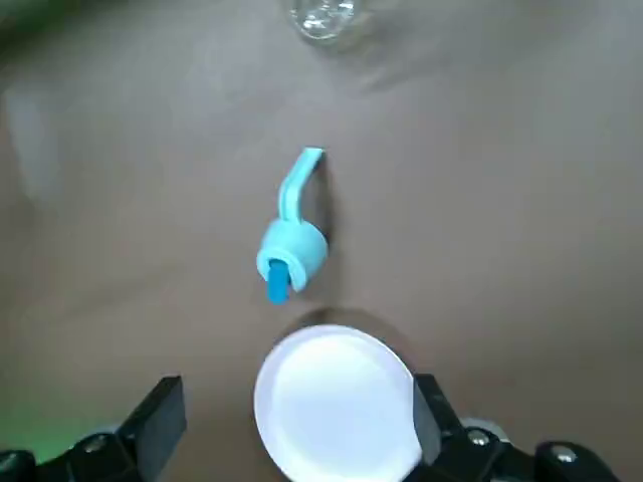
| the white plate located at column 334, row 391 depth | 42.2 centimetres |
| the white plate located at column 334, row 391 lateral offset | 2.0 centimetres right |
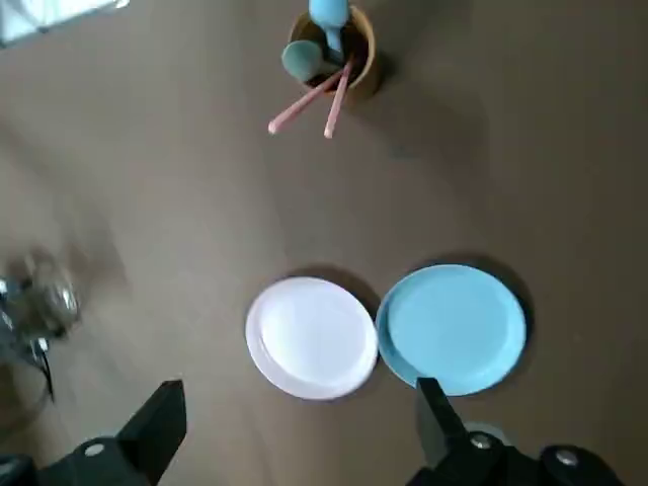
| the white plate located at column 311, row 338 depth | 55.5 centimetres |
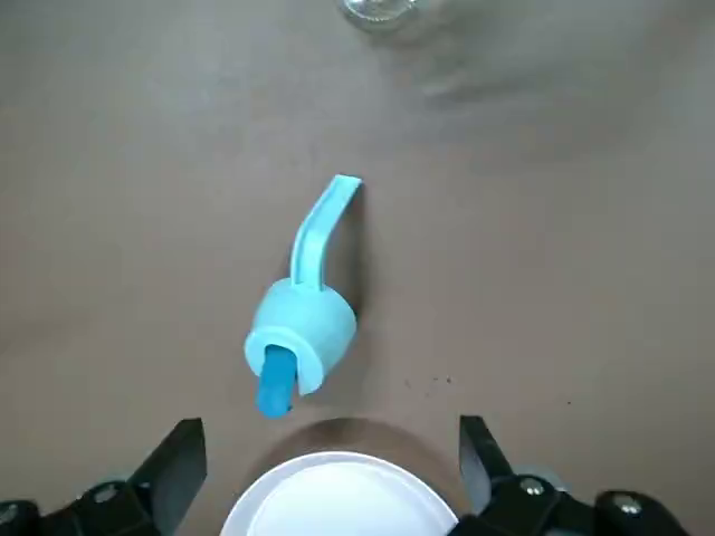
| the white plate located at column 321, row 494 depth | 30.6 centimetres |
